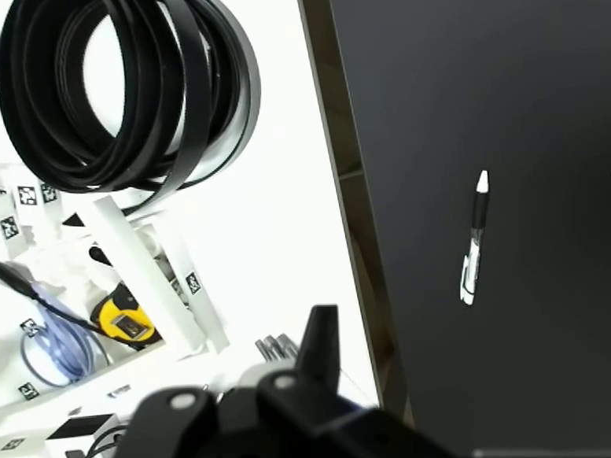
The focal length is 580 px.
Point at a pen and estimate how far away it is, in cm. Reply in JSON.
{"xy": [471, 260], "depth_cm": 55.1}
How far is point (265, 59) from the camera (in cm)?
53.9
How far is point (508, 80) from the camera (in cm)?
49.6
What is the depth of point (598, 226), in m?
0.528
